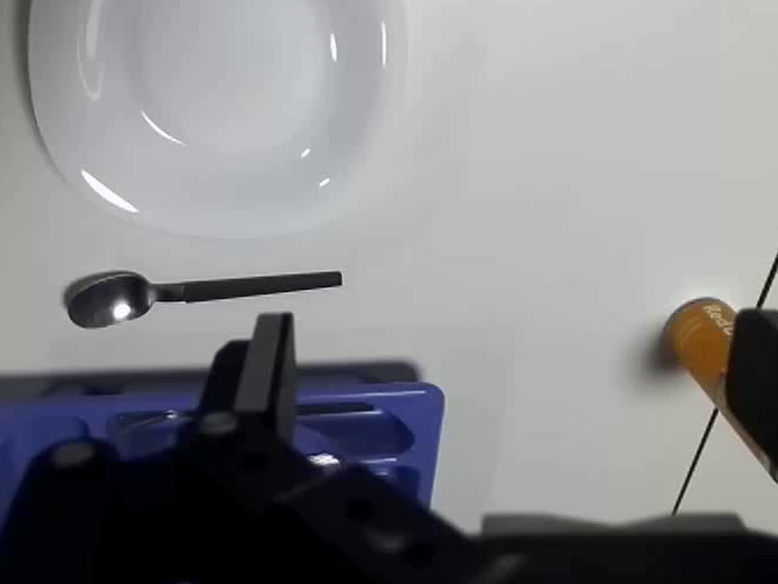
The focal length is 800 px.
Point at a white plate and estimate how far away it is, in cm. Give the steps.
Pixel: (227, 50)
Endpoints: (27, 40), (399, 74)
Apparent size = √((399 − 27)² + (74 − 40)²) = 374 px
Physical size ≈ 22.4 cm
Depth = focal length × physical size ÷ apparent size = 800 × 22.4 ÷ 374 = 47.9 cm
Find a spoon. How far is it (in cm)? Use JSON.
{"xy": [250, 285], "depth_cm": 57.0}
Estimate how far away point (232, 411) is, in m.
0.12
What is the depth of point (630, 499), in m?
0.74
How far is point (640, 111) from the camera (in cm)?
54.6
